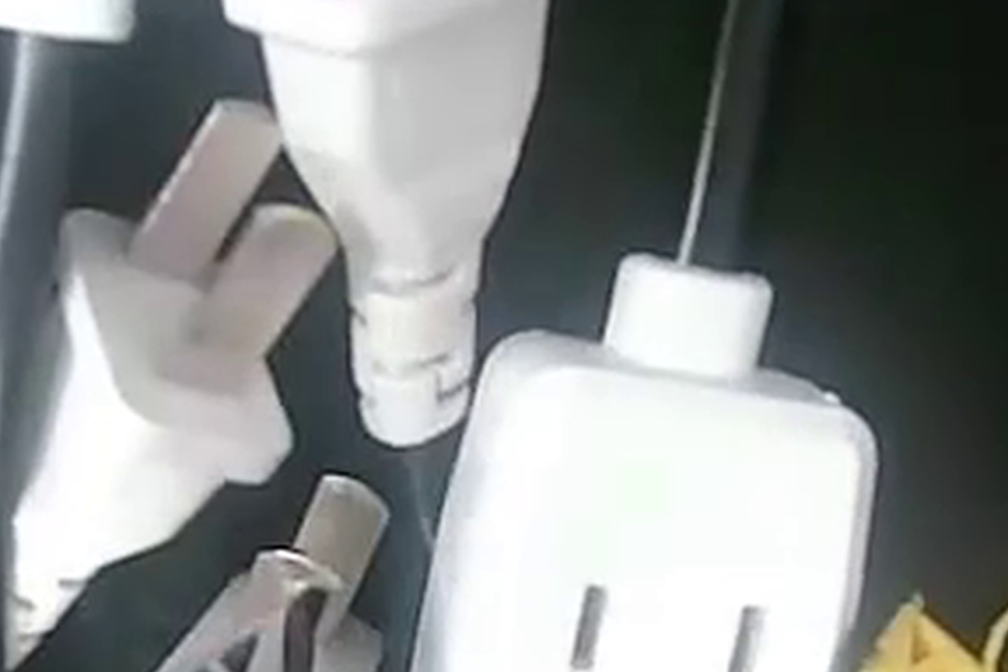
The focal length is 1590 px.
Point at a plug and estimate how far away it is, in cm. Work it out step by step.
Position in the image: (400, 15)
Edges: (226, 4), (538, 84)
Apparent size = √((538 - 226)² + (84 - 4)²) = 322 px
Actual size ≈ 2.1 cm
Depth = focal length × actual size / apparent size = 1590 × 2.1 / 322 = 10.4 cm
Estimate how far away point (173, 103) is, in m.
0.112
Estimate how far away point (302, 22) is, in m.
0.094
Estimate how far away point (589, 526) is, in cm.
10.2
